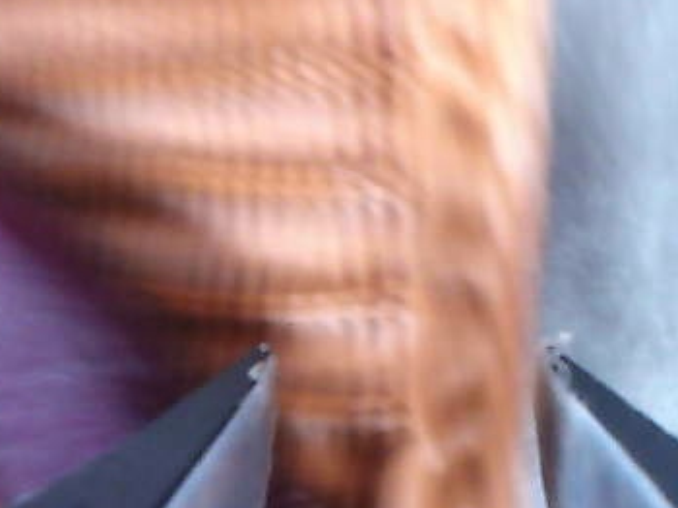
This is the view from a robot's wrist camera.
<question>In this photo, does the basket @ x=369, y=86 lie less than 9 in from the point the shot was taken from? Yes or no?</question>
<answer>Yes</answer>
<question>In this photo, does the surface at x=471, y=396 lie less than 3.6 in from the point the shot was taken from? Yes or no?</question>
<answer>No</answer>
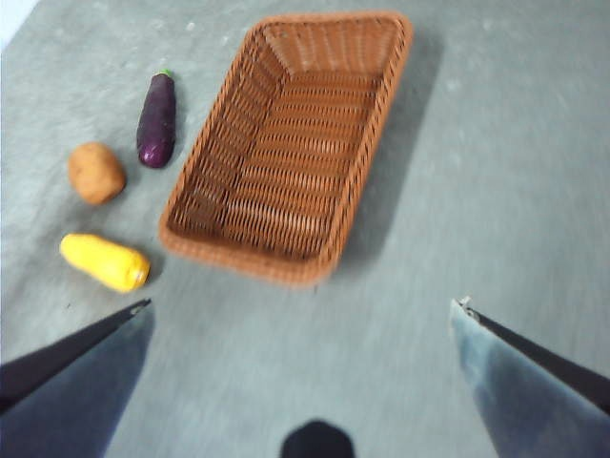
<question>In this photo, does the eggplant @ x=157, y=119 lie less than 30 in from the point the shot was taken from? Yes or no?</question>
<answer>Yes</answer>
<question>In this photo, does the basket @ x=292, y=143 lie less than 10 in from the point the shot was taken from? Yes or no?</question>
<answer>No</answer>
